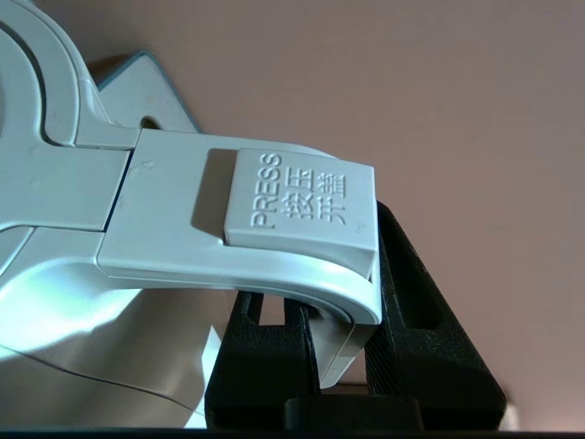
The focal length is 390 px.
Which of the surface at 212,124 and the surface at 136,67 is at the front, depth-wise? The surface at 136,67
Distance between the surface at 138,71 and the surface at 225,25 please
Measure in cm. About 7 cm
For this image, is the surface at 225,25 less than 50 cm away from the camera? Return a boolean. True
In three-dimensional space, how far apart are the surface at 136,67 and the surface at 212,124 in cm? About 9 cm
